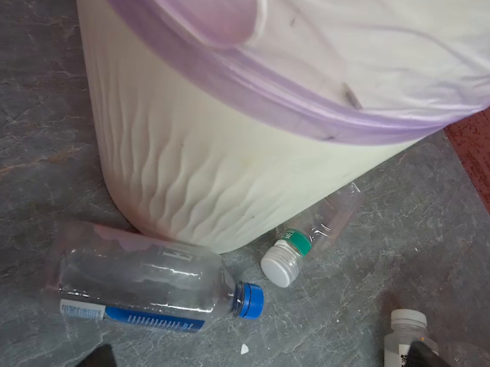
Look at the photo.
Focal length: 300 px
To slide the white-capped bottle at pixel [407, 320] horizontally in the image until it touches the blue-labelled bottle at pixel [115, 275], which way does the white-capped bottle at pixel [407, 320] move, left or right?
[A] right [B] left
B
If the camera moved only as far as the white-capped bottle at pixel [407, 320] is away, would it still fall short of the blue-labelled bottle at pixel [115, 275]?
[A] yes [B] no
B
With a barrier placed midway between the white-capped bottle at pixel [407, 320] and the blue-labelled bottle at pixel [115, 275], which side of it in the image, right or left, would the arm reach to grab the blue-labelled bottle at pixel [115, 275]?
[A] left [B] right
A
Starting at the camera, which would the arm touch after the longer straight move, the blue-labelled bottle at pixel [115, 275] or the white-capped bottle at pixel [407, 320]?
[A] the white-capped bottle [B] the blue-labelled bottle
A
